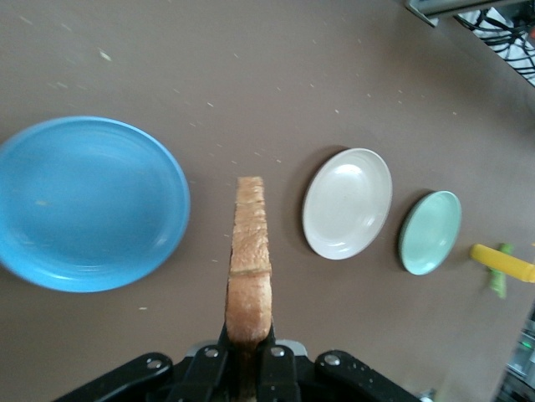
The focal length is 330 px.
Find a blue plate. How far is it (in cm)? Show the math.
Location: (95, 193)
Endpoints: (94, 117), (94, 291)
Span in pixels = 291 - 117 = 174 px
True span ≈ 19.8 cm
Depth = focal length × true span / span in pixels = 330 × 19.8 / 174 = 37.6 cm
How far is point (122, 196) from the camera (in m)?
0.380
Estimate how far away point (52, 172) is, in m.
0.337
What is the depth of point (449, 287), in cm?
89.3
